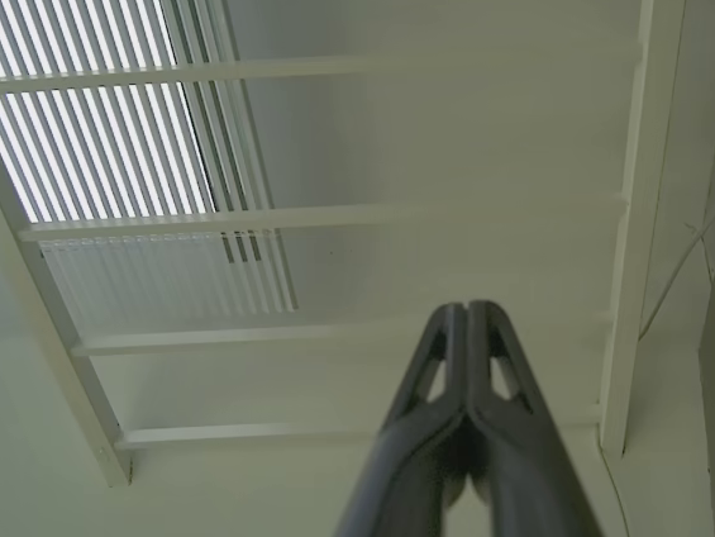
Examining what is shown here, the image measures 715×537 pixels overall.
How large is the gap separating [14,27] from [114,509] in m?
0.770

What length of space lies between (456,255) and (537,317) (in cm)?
19.2

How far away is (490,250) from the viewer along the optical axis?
1.065 meters

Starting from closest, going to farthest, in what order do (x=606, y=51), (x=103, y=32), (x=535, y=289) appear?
(x=606, y=51), (x=103, y=32), (x=535, y=289)

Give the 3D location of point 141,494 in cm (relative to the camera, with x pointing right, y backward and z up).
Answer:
(-36.6, -112.0, -38.8)

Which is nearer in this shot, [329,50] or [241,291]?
[329,50]

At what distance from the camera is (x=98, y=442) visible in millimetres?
1094

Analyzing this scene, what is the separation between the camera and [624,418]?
37.58 inches

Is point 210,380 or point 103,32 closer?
point 103,32

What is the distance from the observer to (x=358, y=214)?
0.823m

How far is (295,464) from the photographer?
3.579ft

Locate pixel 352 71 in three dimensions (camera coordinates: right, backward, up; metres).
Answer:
(-0.004, -0.735, 0.231)

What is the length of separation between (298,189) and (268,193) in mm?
68

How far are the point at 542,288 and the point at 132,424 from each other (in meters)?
0.754

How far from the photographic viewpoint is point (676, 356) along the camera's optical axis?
3.338 ft

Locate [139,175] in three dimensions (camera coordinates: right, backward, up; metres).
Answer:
(-0.323, -0.991, 0.141)

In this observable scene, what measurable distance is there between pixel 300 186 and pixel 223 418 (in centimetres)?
42.0

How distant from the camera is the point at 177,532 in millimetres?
1085

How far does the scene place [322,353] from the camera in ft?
3.647

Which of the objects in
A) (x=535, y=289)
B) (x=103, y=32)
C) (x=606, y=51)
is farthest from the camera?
(x=535, y=289)

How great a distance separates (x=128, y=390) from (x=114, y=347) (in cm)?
16.2

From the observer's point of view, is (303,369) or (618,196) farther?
(303,369)

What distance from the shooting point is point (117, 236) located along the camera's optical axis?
91.7 centimetres
